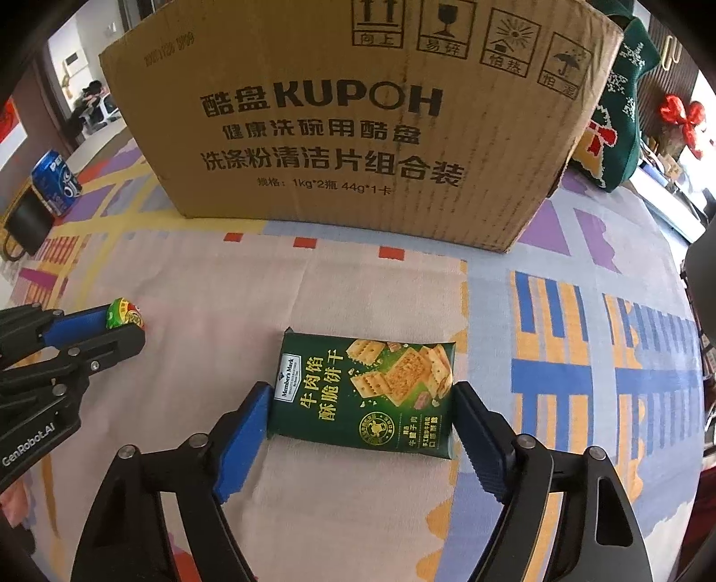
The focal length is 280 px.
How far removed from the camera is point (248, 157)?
0.376 ft

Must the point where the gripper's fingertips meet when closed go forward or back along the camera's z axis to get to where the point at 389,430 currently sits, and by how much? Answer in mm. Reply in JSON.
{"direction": "back", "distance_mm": 28}

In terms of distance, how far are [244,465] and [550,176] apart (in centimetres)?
16.6

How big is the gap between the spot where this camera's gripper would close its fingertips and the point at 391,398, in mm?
26

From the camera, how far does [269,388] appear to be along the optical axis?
0.107 m

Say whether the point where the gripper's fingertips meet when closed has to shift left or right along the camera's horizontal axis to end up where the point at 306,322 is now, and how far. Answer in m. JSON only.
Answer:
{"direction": "left", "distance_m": 0.029}

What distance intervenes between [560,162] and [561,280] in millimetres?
90

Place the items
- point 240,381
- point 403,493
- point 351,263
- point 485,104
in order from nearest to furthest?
point 485,104 < point 403,493 < point 240,381 < point 351,263

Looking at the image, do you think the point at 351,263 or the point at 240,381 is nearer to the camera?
the point at 240,381

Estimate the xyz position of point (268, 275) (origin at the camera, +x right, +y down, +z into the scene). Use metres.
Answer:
(-0.052, -0.018, 0.147)

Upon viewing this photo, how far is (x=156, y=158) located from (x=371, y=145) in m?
0.128

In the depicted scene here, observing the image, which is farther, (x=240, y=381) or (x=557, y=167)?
(x=240, y=381)

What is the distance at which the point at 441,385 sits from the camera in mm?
107

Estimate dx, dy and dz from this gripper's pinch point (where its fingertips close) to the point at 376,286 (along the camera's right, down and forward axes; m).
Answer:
(0.006, -0.048, 0.014)

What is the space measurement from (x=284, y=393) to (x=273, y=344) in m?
0.031

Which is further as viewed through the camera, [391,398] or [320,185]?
[320,185]

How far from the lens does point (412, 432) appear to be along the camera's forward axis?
0.100 metres

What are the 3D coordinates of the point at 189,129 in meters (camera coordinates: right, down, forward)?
(-0.086, -0.089, 0.095)

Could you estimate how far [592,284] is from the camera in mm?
145

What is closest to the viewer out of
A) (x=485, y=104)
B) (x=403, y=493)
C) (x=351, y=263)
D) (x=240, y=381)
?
(x=485, y=104)

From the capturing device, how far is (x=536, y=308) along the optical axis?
0.137 m

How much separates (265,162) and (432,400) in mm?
134

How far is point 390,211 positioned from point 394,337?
2.57 inches

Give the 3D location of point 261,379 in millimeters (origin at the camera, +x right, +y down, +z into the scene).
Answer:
(-48, 34, 122)

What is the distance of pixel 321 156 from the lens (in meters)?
0.111

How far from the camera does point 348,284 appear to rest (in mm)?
143

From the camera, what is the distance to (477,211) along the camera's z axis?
0.406 feet
